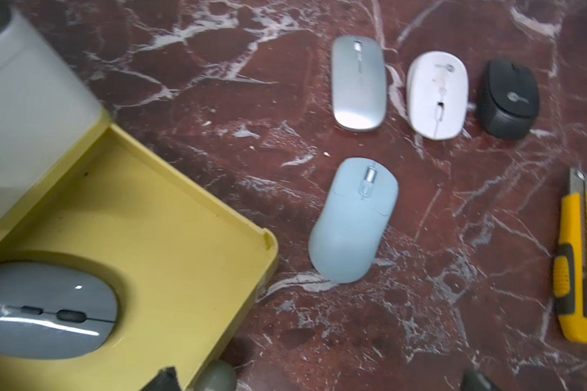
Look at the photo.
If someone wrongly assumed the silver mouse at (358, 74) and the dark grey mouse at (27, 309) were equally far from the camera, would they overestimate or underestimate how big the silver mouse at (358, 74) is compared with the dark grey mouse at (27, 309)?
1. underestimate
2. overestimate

1

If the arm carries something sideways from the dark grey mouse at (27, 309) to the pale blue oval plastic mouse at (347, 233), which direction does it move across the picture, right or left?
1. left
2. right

2

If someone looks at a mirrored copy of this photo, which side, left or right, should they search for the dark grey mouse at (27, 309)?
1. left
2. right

2

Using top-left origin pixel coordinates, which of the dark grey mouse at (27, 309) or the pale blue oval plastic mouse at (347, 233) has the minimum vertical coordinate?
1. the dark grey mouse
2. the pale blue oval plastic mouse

2

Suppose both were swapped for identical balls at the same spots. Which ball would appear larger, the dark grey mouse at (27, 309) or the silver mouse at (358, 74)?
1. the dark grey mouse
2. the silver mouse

1

